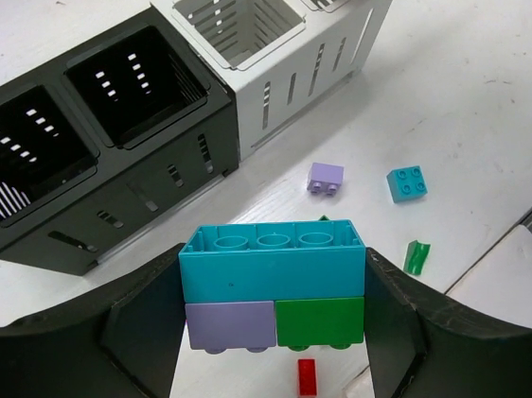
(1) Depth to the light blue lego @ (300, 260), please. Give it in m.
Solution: 0.126 metres
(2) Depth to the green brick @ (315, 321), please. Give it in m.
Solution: 0.133 metres
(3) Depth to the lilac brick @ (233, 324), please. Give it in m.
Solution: 0.133 metres
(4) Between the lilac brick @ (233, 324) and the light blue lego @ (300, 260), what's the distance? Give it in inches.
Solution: 1.4 inches
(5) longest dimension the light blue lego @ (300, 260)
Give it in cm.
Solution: 6.4 centimetres
